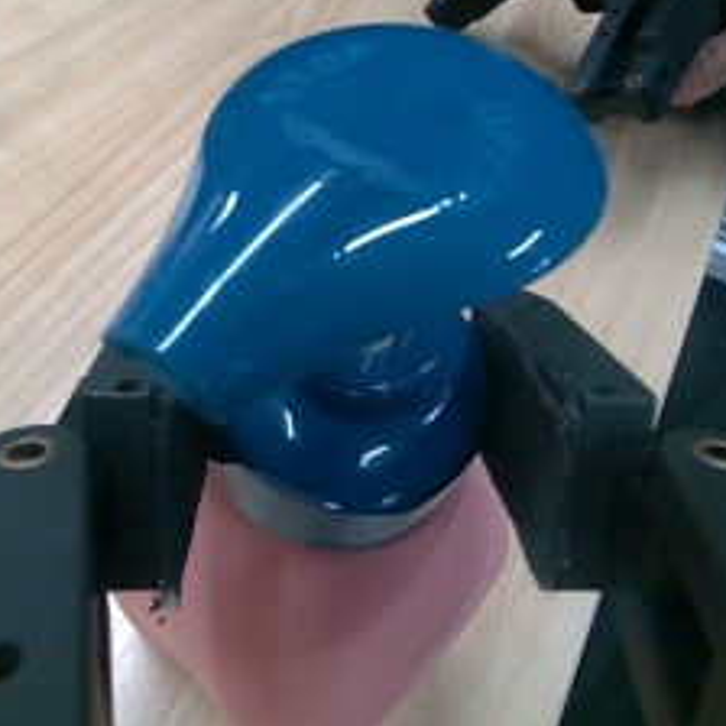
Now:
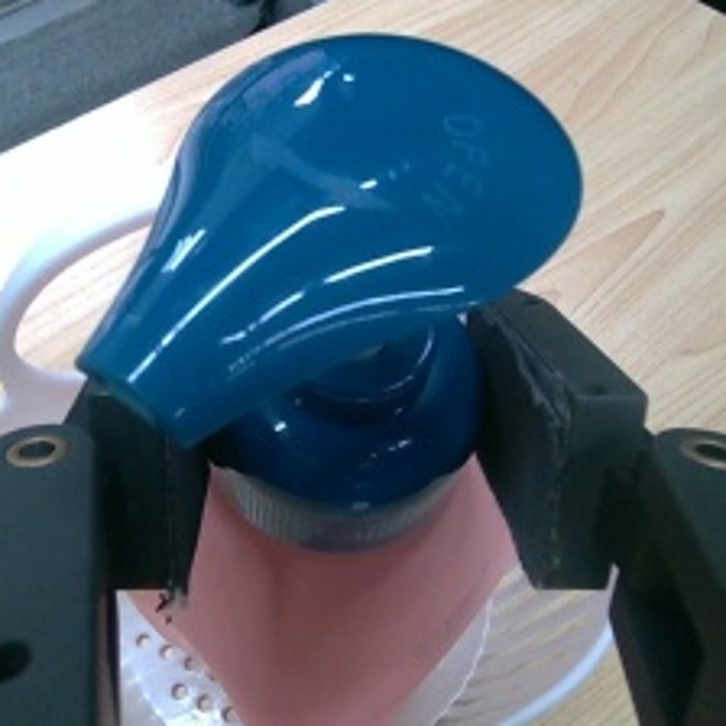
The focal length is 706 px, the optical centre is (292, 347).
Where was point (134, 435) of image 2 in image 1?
on the gripper
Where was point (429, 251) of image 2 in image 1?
moved
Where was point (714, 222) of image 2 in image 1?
out of view
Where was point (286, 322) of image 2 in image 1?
moved
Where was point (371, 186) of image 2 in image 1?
moved
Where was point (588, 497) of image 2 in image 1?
on the gripper
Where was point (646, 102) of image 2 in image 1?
out of view
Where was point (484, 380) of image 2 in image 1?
on the gripper
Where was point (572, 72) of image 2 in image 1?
out of view
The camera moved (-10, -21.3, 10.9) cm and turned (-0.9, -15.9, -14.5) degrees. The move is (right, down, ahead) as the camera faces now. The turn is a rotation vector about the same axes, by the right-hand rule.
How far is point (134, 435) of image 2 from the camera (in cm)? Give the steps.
In image 1: it moves with the camera, so can't triangulate
Depth by eye ≈ 7.7 cm
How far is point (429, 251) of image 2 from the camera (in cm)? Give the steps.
In image 1: it moved, so can't triangulate
Depth by eye ≈ 6.4 cm
